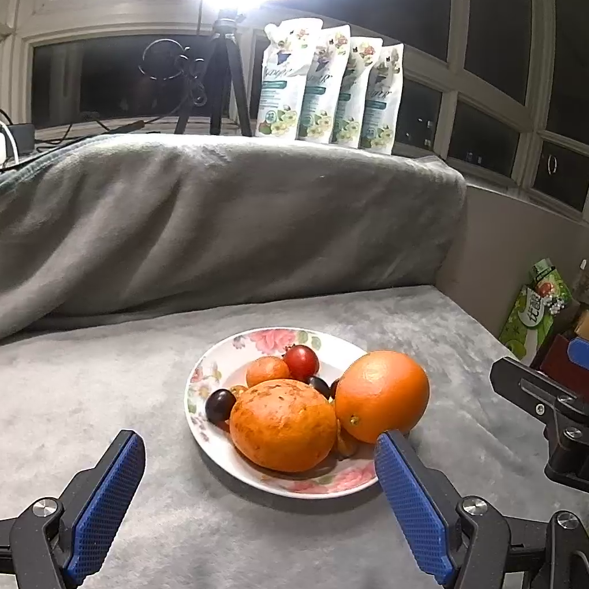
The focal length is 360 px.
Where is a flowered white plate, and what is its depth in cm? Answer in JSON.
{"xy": [220, 369], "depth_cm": 30.3}
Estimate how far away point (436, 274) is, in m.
0.54
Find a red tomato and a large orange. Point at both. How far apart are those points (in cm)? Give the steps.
Red tomato: at (300, 358), depth ≈ 30.9 cm
Large orange: at (383, 392), depth ≈ 22.3 cm
Difference across the image ≈ 5.0 cm
Depth difference = 30.9 − 22.3 = 8.6 cm
Distance = √(difference across the image² + depth difference²) = √(5.0² + 8.6²) = 9.9 cm
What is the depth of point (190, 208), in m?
0.34
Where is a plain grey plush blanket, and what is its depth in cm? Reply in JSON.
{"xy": [114, 228], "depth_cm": 32.1}
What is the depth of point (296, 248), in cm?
42.2
